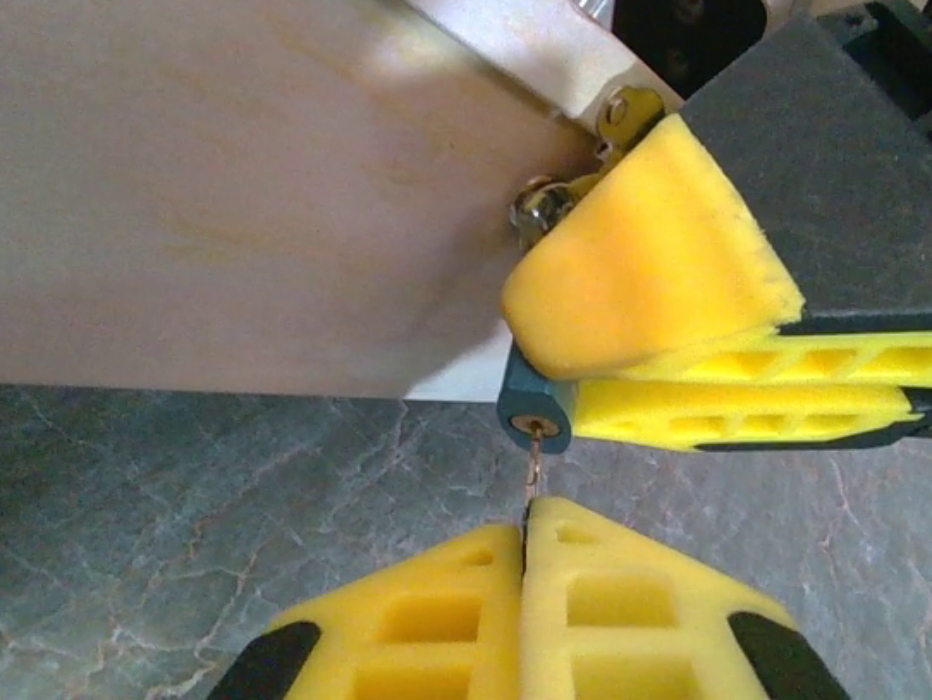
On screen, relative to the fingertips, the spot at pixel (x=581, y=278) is higher.
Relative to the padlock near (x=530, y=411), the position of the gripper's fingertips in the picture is lower.
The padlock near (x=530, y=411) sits 1.8 centimeters from the gripper's fingertips.
